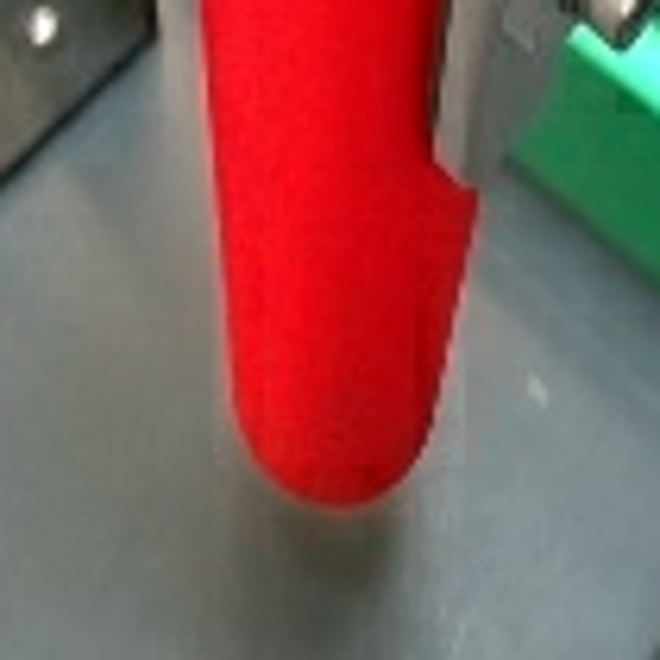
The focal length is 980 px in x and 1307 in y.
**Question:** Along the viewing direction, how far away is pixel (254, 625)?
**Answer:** about 10.0 in

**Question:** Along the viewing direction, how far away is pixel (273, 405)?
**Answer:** about 8.1 in

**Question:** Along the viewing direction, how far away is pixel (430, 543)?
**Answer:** about 10.3 in

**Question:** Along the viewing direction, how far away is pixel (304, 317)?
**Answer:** about 7.0 in

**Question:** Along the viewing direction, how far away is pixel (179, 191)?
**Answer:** about 12.0 in

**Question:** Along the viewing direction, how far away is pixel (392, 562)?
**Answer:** about 10.2 in

